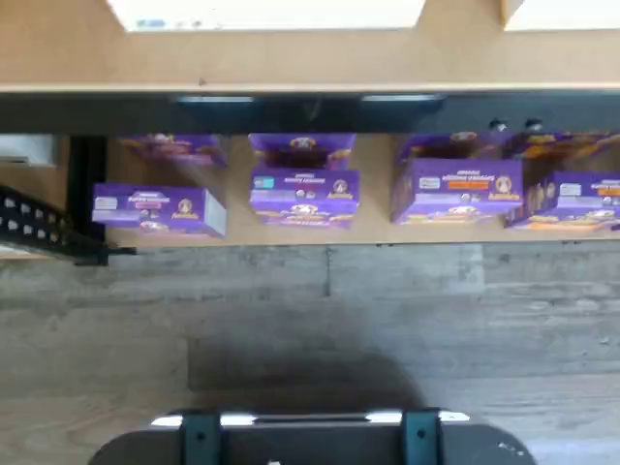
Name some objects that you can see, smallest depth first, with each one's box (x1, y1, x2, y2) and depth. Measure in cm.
purple snack box: [92, 183, 227, 237]; 73.8 cm
purple snack box: [392, 159, 523, 225]; 74.2 cm
purple snack box: [250, 169, 360, 228]; 74.2 cm
purple snack box: [506, 171, 620, 232]; 75.2 cm
purple snack box: [249, 133, 356, 170]; 81.5 cm
purple snack box: [395, 131, 514, 165]; 84.7 cm
purple snack box: [120, 134, 227, 167]; 85.9 cm

